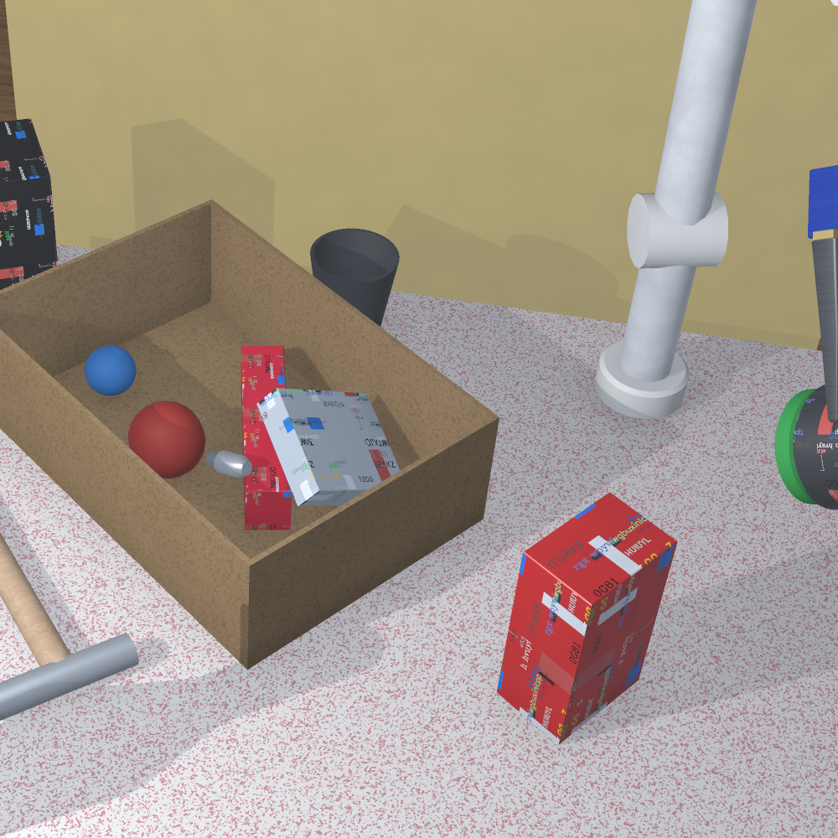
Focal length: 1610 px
**Question:** depth check: the point at x=634, y=646 beyond the cup at x=357, y=264? Answer yes or no.
**Answer:** no

**Question:** depth check: the point at x=612, y=357 beyond the box at x=583, y=615? Answer yes or no.
**Answer:** yes

**Question:** depth check: the point at x=600, y=572 beyond the point at x=179, y=441? Answer yes or no.
**Answer:** no

**Question:** Measure how far the point at x=397, y=711 and the cup at x=357, y=264 are from each other.
**Answer:** The cup at x=357, y=264 lies at a distance from the point at x=397, y=711 of about 50 centimeters.

**Question:** How long would a straight line from the point at x=612, y=357 to the box at x=583, y=615 be?
**Answer:** The box at x=583, y=615 lies at a distance from the point at x=612, y=357 of about 44 centimeters.

**Question:** What's the range from the camera to the point at x=397, y=711?
**Answer:** Along the camera's viewing axis, the point at x=397, y=711 is 123 centimeters out.

**Question:** What is the distance between the camera and the point at x=309, y=416?
**Answer:** From where the picture was taken, the point at x=309, y=416 is about 133 centimeters away.

**Question:** Less than 300 centimeters from the camera: is that where the point at x=113, y=466 is? Answer yes or no.
**Answer:** yes

